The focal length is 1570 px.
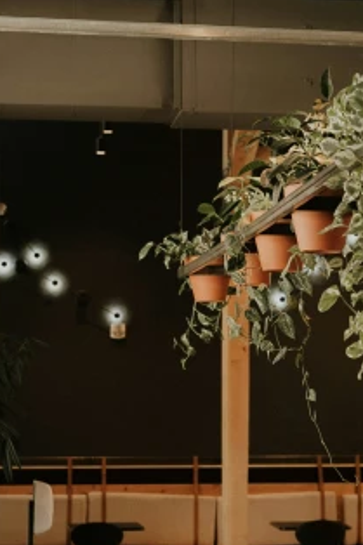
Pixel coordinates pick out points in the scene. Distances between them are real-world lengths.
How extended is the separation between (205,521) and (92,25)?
8286 mm

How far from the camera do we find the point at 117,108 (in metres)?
7.39

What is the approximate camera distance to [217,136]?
1446cm

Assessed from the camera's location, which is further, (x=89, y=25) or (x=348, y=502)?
(x=348, y=502)

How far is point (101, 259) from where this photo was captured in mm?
14247

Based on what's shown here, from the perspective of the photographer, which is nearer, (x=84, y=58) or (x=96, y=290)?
(x=84, y=58)

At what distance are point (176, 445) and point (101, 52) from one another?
24.4ft

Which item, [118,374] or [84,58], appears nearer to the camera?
[84,58]

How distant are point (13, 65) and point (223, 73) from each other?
0.97 metres

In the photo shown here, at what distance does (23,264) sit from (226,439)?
118 inches

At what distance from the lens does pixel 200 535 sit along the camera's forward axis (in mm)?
13466

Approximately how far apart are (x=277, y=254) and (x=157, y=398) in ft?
29.6

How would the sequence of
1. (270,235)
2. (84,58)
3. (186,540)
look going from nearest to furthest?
(270,235) → (84,58) → (186,540)

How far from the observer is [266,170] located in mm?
5473

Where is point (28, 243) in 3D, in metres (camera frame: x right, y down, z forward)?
(-1.36, -0.26, 14.11)

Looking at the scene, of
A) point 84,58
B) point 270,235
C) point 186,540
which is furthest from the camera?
point 186,540

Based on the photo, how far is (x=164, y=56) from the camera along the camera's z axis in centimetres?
734

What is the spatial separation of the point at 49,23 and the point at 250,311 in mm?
1431

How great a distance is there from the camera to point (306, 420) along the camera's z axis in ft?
47.2

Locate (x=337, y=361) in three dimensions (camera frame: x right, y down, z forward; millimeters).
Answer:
(1455, 834, 14529)

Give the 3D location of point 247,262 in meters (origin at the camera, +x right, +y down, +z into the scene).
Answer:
(0.26, -0.04, 6.10)

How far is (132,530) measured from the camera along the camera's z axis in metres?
12.9

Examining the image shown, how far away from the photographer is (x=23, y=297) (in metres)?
14.1
